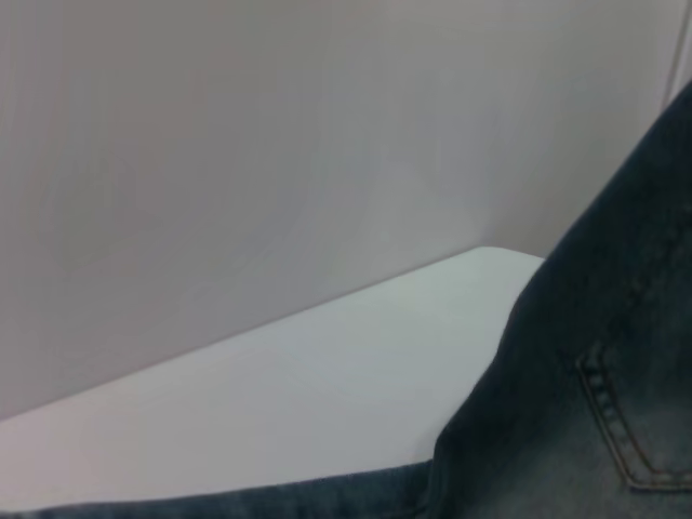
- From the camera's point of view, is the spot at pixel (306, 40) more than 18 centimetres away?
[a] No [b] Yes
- b
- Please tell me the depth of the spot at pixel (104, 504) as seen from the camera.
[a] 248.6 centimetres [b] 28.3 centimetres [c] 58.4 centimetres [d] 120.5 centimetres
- b
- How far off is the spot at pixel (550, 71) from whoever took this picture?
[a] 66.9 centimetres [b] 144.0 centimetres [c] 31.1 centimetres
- a
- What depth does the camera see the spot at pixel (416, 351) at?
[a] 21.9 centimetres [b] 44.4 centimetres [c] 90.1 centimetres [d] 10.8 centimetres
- b
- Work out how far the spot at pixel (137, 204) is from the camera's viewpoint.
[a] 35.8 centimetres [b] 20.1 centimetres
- a
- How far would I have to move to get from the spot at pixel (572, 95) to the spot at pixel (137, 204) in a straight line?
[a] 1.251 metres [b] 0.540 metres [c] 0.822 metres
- b
